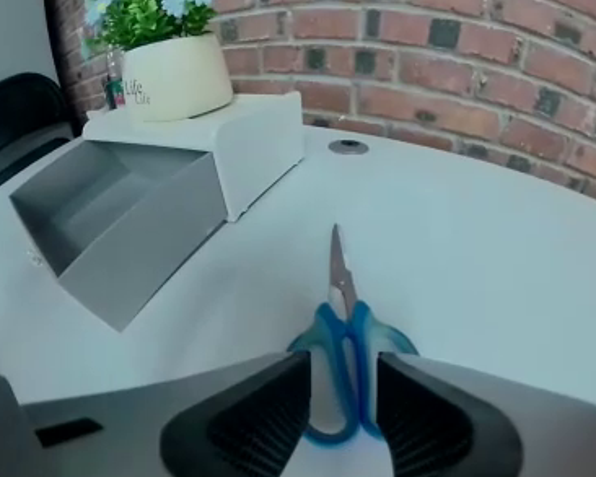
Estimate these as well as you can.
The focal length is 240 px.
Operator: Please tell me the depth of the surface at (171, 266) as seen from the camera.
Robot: 17.4 centimeters.
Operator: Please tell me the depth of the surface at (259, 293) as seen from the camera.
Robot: 16.1 centimeters.
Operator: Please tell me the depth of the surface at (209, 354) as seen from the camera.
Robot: 13.2 centimeters.
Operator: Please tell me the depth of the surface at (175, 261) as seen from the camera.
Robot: 17.5 centimeters.
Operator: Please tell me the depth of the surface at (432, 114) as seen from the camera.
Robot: 32.6 centimeters.
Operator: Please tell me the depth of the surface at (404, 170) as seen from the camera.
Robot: 28.4 centimeters.
